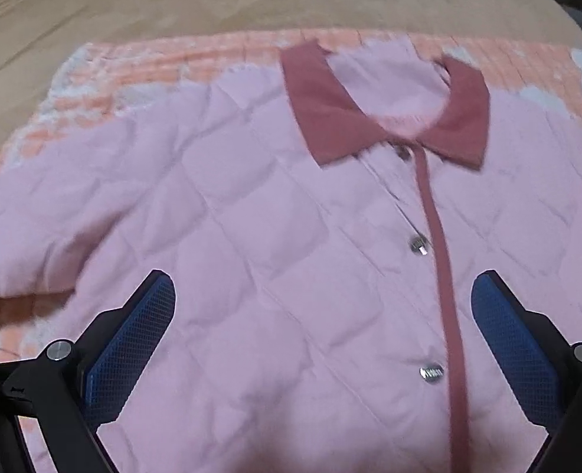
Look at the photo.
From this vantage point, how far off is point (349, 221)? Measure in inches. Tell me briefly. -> The z-distance from the camera to point (349, 221) is 11.2 in.
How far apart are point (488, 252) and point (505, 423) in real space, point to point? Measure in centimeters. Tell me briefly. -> Measured point to point, point (488, 252) and point (505, 423) are 13.8 cm apart.
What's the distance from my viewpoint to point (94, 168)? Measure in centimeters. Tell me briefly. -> The range from the camera to point (94, 168) is 30.2 cm.
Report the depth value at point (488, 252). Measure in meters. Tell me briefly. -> In camera coordinates, point (488, 252) has a depth of 0.264 m.
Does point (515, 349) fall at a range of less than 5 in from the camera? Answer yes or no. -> Yes
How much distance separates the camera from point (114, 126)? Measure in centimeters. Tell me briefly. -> Relative to the camera, point (114, 126) sits at a depth of 33.0 cm.
